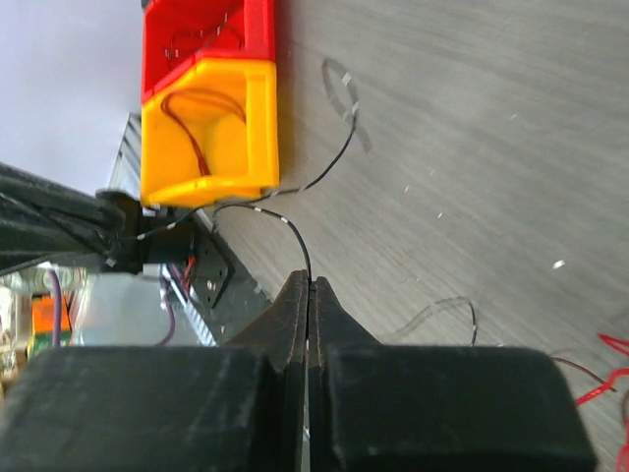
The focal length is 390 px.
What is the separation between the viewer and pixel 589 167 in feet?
0.697

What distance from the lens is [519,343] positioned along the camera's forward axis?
234 millimetres

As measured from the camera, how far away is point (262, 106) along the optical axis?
1.173ft

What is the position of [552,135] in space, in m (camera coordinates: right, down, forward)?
(0.140, -0.059, 0.225)

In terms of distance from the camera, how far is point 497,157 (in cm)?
24.6

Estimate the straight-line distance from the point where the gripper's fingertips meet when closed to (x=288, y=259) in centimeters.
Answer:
23.1

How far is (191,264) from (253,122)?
211mm

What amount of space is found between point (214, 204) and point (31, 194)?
0.338 meters

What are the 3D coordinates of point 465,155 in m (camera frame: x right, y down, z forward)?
(0.102, -0.054, 0.261)

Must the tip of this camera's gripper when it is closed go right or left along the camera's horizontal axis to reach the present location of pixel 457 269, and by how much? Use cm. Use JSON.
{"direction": "right", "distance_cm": 9.9}

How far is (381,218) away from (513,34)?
0.492 feet

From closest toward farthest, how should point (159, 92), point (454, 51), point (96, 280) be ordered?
point (454, 51) < point (159, 92) < point (96, 280)

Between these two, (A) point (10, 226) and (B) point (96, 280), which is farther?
(B) point (96, 280)

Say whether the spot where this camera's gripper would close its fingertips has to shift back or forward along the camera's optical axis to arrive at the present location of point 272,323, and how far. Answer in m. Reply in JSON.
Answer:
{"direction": "back", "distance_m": 0.056}

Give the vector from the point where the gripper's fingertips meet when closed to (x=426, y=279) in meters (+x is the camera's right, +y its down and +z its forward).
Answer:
(0.082, 0.014, 0.129)

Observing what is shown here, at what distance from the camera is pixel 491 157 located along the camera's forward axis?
0.816 feet

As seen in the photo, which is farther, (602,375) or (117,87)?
(117,87)

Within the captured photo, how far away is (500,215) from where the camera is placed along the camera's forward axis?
24.4 centimetres

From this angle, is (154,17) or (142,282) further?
(142,282)

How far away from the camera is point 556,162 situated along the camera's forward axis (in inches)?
8.79

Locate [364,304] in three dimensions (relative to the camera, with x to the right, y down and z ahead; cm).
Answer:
(3.9, 5.6, 31.4)

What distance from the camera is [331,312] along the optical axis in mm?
101

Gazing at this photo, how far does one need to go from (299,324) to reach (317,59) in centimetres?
32.5

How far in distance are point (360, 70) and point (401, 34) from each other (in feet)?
0.141

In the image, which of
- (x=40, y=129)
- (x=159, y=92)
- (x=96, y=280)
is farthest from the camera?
(x=96, y=280)

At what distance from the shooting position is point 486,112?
0.252m

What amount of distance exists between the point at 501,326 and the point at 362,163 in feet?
0.532
